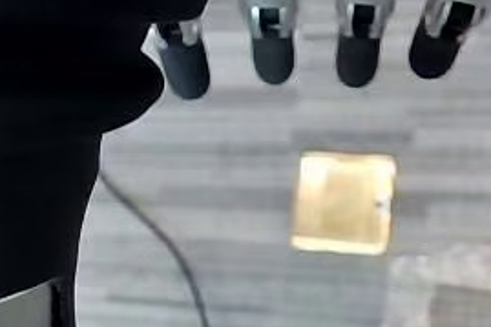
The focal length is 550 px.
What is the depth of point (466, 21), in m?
0.15
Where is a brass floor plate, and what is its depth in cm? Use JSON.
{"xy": [344, 194], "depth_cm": 61.8}
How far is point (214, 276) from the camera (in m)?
0.63
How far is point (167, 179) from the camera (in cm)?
67.9
